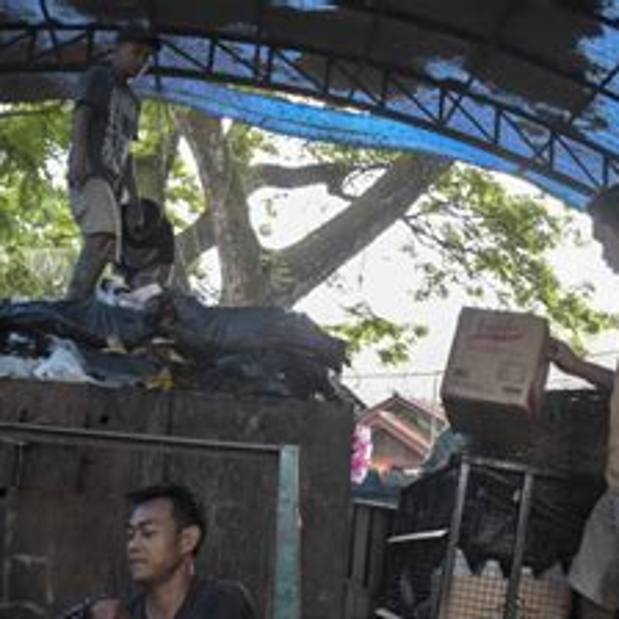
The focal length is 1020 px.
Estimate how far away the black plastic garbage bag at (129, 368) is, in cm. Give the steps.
Opposite edges: (82, 364), (168, 372)
True size ≈ 35.8 cm
Size in pixels = sqrt((168 - 82)^2 + (372 - 364)^2) = 86 px
Distance = focal length * true size / size in pixels = 1020 * 35.8 / 86 = 424.6 cm
